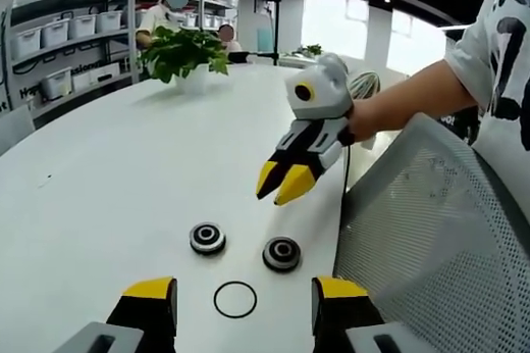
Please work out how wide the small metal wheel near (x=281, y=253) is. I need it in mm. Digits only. 43
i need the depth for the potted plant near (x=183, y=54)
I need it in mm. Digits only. 685
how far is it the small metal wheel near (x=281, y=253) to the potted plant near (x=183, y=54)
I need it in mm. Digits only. 777
